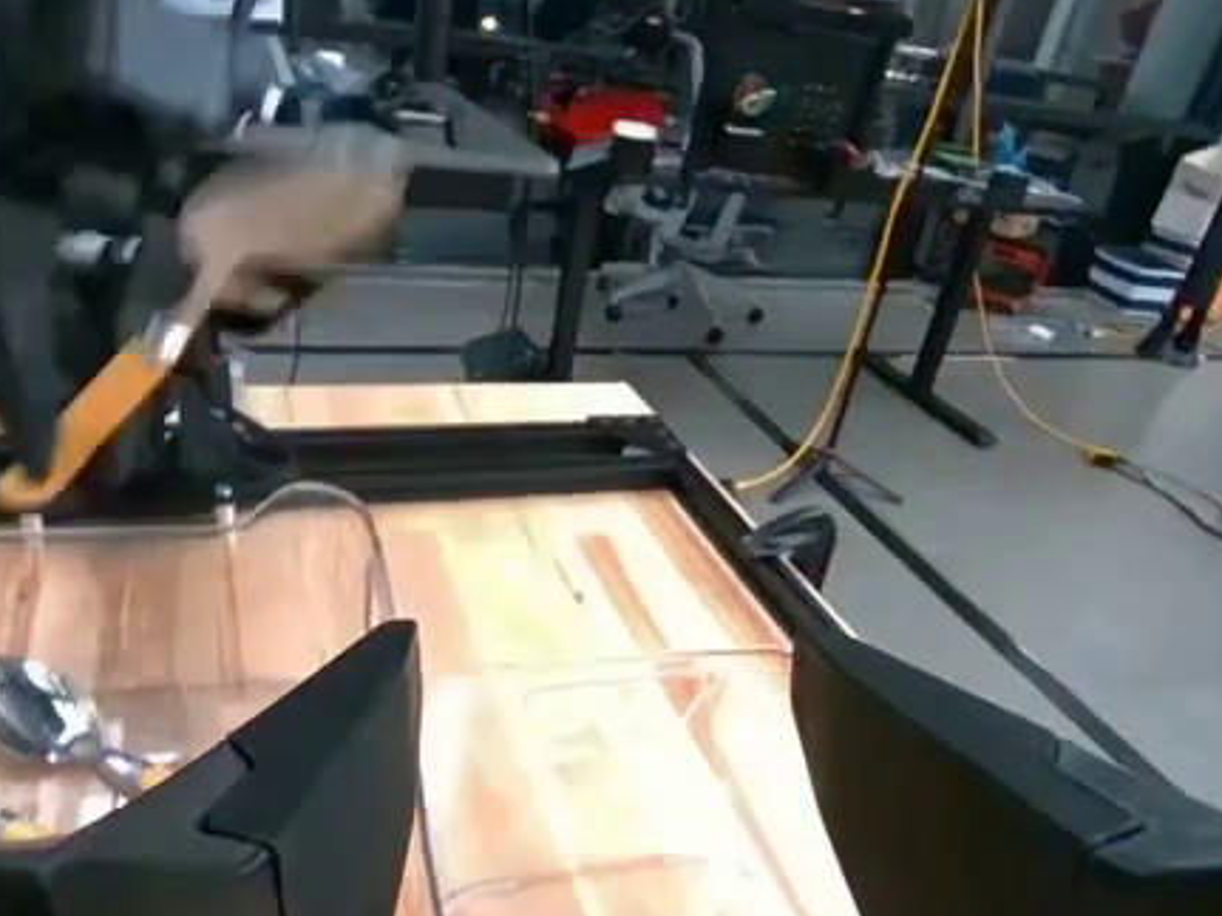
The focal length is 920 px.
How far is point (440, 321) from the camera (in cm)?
313.4
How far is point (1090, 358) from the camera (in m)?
3.86
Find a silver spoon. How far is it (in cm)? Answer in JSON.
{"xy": [32, 704], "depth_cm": 39.7}
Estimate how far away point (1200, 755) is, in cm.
179.0
